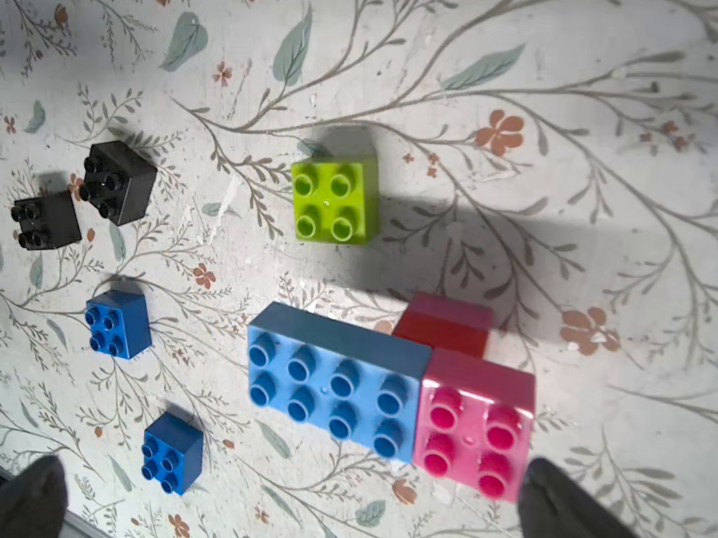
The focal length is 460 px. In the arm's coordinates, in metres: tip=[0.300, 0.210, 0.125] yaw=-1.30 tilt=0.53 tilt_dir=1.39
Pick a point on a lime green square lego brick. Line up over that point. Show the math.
Lime green square lego brick: at (337, 183)
Spot straight below the gripper: (417, 304)
Offset right in the picture ~ -0.034 m
Offset up in the picture ~ 0.042 m
Picture right, in the arm's axes = (cos(yaw), sin(yaw)) = (cos(-1.30), sin(-1.30)) = (0.267, -0.964)
Picture up, in the arm's axes = (-sin(yaw), cos(yaw)) = (0.964, 0.267)
Move = offset right * picture right + offset up * picture up = -0.034 * (0.267, -0.964) + 0.042 * (0.964, 0.267) = (0.031, 0.044) m
New position = tip + move = (0.300, 0.210) + (0.031, 0.044) = (0.331, 0.254) m
Length of the move = sqrt(0.031**2 + 0.044**2) = 0.054 m
Lined up to begin with (within 0.02 m)? 0.054 >= 0.02, so no
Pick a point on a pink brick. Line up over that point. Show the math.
Pink brick: at (478, 397)
Spot straight below the gripper: (417, 304)
Offset right in the picture ~ 0.028 m
Offset up in the picture ~ -0.008 m
Picture right, in the arm's axes = (cos(yaw), sin(yaw)) = (cos(-1.30), sin(-1.30)) = (0.267, -0.964)
Picture up, in the arm's axes = (-sin(yaw), cos(yaw)) = (0.964, 0.267)
Move = offset right * picture right + offset up * picture up = 0.028 * (0.267, -0.964) + (-0.008) * (0.964, 0.267) = (0.000, -0.029) m
New position = tip + move = (0.300, 0.210) + (0.000, -0.029) = (0.300, 0.181) m
Length of the move = sqrt(0.000**2 + (-0.029)**2) = 0.029 m
Lined up to begin with (within 0.02 m)? 0.029 >= 0.02, so no
